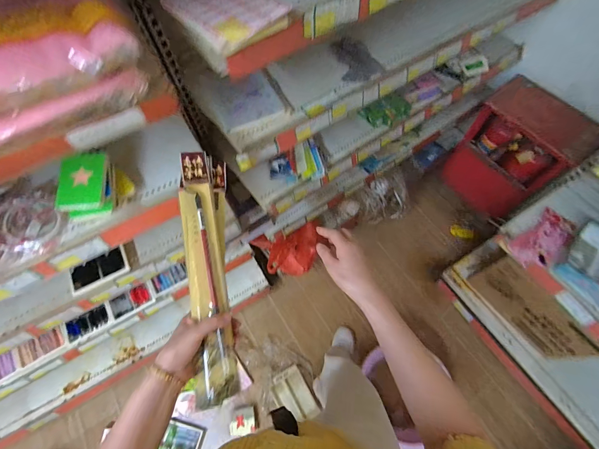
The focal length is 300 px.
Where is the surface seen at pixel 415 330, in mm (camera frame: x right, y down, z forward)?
(527, 479, 1362)

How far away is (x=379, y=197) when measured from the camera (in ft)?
4.59

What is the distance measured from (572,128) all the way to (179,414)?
70.77 inches

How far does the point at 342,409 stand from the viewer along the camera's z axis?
71.2 centimetres

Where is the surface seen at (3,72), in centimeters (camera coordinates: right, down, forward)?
(-31.4, -16.1, 31.9)

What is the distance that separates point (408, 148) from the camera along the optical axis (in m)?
1.22

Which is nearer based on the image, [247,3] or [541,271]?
[247,3]

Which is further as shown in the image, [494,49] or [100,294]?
[494,49]

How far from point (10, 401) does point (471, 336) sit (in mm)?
1853

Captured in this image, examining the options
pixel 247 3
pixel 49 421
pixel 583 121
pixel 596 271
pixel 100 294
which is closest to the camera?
pixel 247 3

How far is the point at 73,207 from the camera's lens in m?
0.53

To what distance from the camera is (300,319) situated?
139.0cm

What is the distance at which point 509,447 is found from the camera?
117.7 cm

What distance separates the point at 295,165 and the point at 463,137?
947 mm

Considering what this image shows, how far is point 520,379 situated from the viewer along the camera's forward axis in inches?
46.76

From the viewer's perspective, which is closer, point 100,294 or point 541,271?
point 100,294

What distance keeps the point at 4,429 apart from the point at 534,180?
2.25m

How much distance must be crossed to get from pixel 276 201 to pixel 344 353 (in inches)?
31.31

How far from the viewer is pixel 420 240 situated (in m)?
1.57

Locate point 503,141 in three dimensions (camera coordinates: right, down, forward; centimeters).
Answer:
(86.6, -35.3, 127.5)

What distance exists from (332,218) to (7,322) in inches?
43.98

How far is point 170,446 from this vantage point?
1.13m

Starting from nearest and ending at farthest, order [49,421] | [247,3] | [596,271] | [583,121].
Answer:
1. [247,3]
2. [596,271]
3. [583,121]
4. [49,421]
